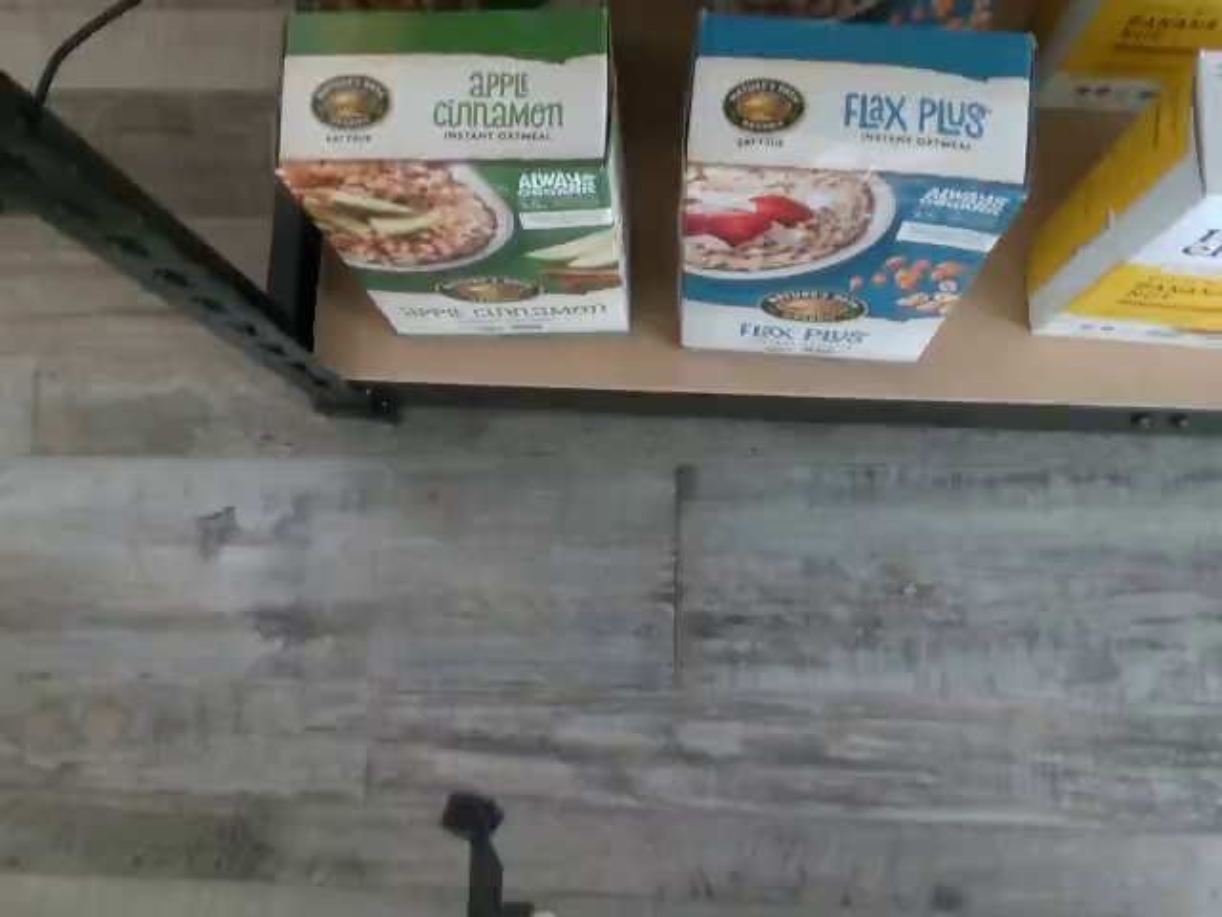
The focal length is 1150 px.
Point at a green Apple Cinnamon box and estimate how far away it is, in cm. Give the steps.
Position in the image: (451, 138)
Opposite edges: (279, 174), (617, 170)
Size in the image = √((617 − 279)² + (174 − 170)²) = 338 px
Actual size ≈ 12.6 cm
Distance from the camera = focal length × actual size / size in the image = 1150 × 12.6 / 338 = 42.9 cm
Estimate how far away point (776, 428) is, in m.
0.691
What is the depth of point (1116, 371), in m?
0.609
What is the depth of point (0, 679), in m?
0.696
